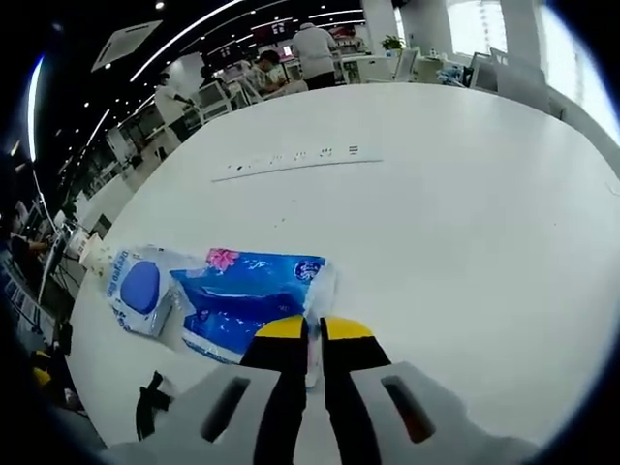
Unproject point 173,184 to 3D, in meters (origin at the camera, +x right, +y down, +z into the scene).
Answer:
(-0.324, -0.104, 0.391)

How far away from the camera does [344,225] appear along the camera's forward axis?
7.70 inches

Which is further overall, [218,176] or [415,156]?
[218,176]

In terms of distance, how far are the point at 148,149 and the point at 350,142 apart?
5293mm

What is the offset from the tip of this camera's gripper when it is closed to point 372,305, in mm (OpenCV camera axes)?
(32, 1, 11)

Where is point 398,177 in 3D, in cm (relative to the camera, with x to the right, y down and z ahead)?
(10.1, -6.1, 22.3)

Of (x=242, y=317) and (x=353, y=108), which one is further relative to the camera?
(x=353, y=108)

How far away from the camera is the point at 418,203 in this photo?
0.191m

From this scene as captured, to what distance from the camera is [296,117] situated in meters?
0.451

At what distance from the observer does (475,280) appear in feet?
0.408

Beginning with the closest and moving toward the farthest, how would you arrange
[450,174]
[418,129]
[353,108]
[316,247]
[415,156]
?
[316,247] < [450,174] < [415,156] < [418,129] < [353,108]

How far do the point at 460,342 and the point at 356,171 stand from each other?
217 mm

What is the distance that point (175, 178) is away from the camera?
0.413 metres

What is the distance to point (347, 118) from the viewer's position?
1.245 ft

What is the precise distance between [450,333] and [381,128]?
0.331m

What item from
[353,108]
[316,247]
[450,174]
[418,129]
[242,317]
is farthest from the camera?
[353,108]

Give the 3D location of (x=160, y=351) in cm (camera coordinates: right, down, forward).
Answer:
(-15.9, 12.7, 14.0)

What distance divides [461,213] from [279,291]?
7.31 inches

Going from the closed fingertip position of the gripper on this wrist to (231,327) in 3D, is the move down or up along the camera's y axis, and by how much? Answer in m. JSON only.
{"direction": "down", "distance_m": 0.022}

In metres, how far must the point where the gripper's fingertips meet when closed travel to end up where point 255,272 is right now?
0.057

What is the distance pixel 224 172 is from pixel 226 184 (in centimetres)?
4.5

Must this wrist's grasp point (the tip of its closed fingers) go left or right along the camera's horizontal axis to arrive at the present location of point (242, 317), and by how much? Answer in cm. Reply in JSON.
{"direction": "left", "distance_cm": 6.4}

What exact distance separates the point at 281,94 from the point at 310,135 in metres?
2.017

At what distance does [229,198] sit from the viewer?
0.279 metres

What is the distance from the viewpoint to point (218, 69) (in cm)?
226.4

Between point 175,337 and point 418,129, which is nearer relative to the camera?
point 175,337

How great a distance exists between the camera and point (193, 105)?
2.308 m
